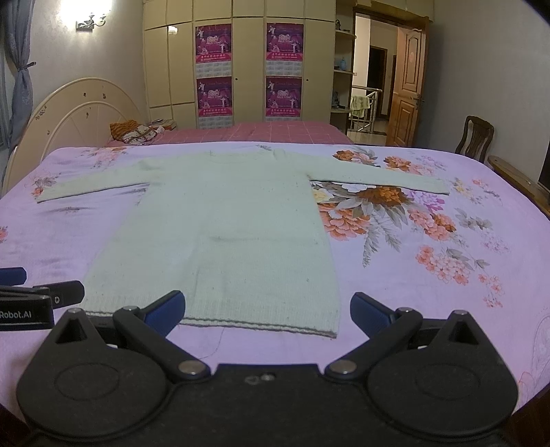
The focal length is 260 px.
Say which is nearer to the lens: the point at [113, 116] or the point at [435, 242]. The point at [435, 242]
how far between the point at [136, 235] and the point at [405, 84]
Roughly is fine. 3.6 meters
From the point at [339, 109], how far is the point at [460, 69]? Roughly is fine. 1.6 meters
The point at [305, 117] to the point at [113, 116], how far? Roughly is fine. 2.0 meters
